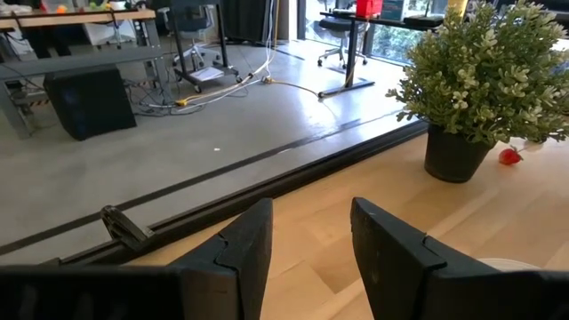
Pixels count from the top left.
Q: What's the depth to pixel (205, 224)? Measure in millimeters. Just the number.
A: 331
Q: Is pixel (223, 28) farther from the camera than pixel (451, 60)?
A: yes
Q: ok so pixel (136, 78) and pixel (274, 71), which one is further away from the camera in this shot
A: pixel (274, 71)
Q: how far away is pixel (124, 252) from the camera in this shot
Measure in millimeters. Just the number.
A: 293
